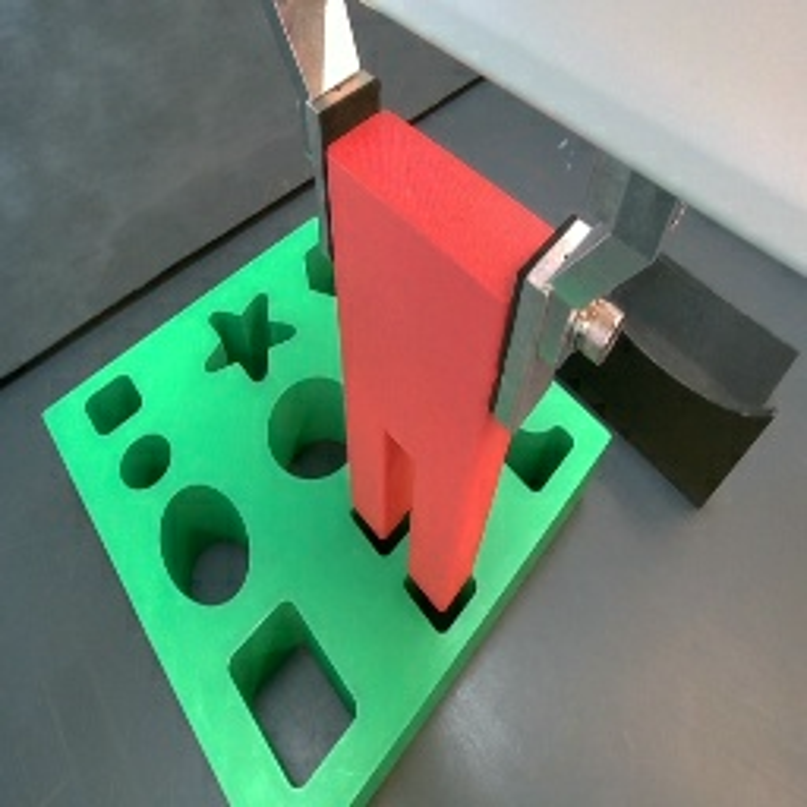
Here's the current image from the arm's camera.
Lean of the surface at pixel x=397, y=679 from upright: 89°
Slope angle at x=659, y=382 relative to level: 89°
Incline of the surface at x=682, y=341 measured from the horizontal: 37°
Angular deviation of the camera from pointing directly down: 37°
